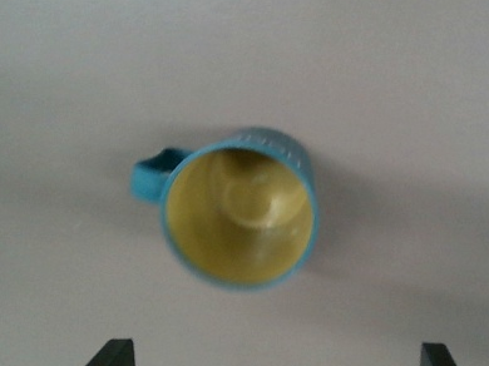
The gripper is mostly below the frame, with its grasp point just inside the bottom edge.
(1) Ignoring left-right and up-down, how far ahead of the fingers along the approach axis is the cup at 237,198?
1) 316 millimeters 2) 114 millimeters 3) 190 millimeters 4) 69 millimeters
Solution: 3
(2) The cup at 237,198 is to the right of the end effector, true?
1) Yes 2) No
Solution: 2
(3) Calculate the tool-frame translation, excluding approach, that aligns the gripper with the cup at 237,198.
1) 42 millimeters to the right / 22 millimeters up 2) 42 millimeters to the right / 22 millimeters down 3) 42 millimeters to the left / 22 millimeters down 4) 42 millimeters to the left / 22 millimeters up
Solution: 4
